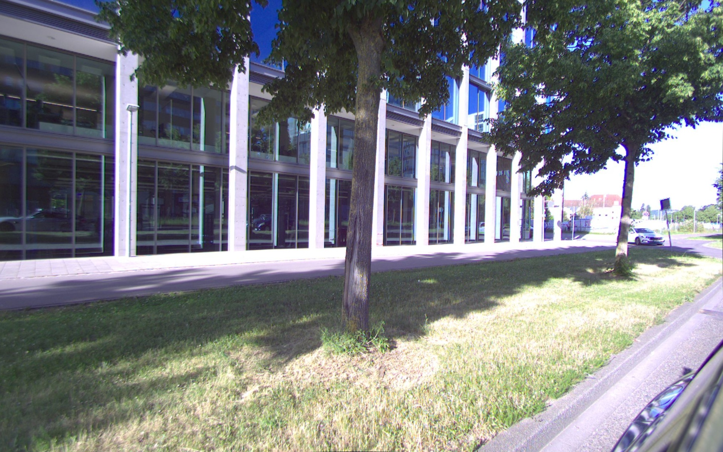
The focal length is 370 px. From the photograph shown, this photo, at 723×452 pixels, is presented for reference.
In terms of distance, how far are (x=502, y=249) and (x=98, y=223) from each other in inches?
722

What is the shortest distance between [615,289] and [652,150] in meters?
5.52

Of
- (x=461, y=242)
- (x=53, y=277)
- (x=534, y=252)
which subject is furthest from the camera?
(x=461, y=242)

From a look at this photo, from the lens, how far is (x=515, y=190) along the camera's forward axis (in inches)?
1141

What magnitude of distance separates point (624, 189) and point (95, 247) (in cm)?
1852

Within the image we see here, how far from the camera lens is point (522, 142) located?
11.7 m

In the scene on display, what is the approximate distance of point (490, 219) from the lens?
26.5 metres

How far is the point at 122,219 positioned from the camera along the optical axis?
11857 mm

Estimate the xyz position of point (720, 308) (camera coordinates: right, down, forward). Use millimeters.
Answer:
(6837, 1564, 7013)

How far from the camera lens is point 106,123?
1448cm

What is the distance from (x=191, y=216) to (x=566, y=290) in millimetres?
13387

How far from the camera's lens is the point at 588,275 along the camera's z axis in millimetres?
10198

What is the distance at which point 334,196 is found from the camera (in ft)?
71.5

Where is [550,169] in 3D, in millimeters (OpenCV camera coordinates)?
(6128, -1577, 11820)

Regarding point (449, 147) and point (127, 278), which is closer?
point (127, 278)

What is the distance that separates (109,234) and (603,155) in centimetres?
1846

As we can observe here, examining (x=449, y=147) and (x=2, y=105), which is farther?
(x=449, y=147)

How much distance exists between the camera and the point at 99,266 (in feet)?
31.7

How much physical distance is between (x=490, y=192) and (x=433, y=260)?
1471 centimetres

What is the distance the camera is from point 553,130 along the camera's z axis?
35.6 ft

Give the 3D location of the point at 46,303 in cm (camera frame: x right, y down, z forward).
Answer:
(-513, 129, 618)

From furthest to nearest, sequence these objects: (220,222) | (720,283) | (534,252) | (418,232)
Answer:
(418,232) → (534,252) → (220,222) → (720,283)
